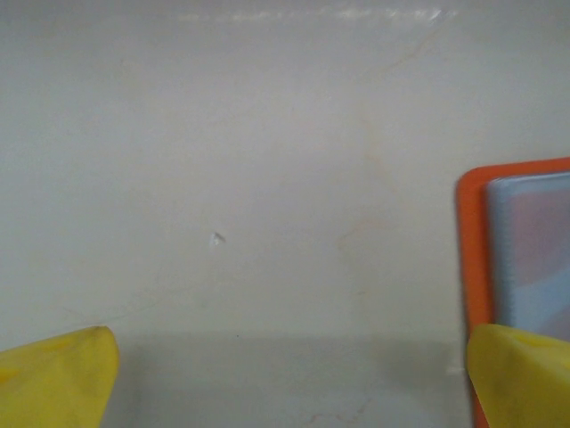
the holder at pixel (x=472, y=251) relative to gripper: right by 6cm / up by 1cm / forward by 3cm
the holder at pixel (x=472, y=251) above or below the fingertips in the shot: above
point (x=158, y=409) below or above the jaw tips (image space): below
